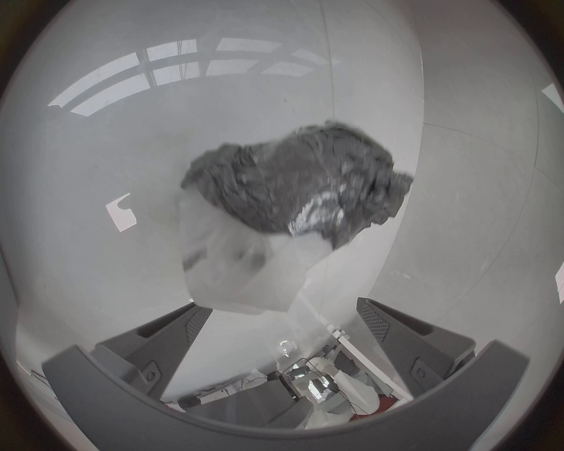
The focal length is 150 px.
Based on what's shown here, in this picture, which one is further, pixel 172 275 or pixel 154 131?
pixel 172 275

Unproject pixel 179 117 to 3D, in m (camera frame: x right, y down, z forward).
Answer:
(-0.063, -0.067, 0.070)

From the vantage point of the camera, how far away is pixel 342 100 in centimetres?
12.8

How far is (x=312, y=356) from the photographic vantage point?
86.6cm

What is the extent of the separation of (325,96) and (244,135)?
0.093 meters

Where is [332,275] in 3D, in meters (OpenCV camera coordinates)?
(0.113, 0.107, 0.313)

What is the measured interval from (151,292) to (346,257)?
332mm

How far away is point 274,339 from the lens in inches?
12.46

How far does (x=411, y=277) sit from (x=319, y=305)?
50.4 centimetres

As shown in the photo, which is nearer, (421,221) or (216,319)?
(216,319)

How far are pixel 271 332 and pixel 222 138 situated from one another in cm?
34.7

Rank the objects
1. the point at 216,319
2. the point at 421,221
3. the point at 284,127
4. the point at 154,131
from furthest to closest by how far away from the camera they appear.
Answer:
the point at 421,221 → the point at 216,319 → the point at 284,127 → the point at 154,131

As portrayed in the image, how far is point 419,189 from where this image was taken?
40.5 centimetres

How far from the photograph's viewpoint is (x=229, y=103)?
0.083m

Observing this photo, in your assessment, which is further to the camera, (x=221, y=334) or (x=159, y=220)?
(x=221, y=334)

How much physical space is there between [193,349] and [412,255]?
752mm

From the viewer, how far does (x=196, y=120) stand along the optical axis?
0.077m

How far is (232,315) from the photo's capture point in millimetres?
189

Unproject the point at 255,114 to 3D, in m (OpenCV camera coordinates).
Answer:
(-0.019, -0.082, 0.096)

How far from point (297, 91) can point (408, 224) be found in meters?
0.618

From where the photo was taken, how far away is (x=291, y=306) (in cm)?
27.3

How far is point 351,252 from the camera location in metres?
0.314

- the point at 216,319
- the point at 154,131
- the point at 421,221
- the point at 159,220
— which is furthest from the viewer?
the point at 421,221
